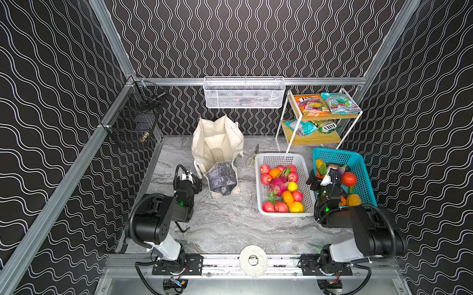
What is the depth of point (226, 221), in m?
0.876
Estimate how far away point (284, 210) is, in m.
0.856
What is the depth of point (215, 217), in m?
0.890
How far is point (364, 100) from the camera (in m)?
0.989
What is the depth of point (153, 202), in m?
0.549
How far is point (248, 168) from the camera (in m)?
1.075
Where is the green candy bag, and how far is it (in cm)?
(325, 126), 101.9 cm
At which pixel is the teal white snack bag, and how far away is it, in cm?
(305, 127), 101.0 cm
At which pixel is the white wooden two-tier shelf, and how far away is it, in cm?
(320, 117), 83.8 cm
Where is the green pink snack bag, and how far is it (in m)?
(338, 103), 0.862 m
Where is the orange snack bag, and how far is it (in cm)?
(310, 106), 84.1 cm
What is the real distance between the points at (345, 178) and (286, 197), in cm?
35.2
